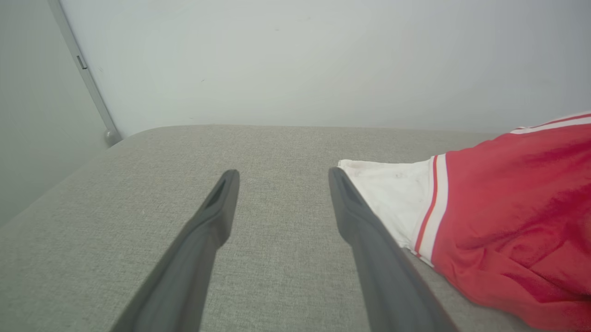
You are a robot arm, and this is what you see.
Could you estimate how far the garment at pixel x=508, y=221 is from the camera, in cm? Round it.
18cm
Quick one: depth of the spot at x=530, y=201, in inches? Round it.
7in
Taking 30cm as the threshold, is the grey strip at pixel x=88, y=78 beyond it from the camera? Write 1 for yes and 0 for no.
1
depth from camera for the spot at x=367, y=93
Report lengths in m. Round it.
0.58m
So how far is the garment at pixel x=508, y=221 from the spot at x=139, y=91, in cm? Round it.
82cm
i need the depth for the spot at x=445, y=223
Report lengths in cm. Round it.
20cm
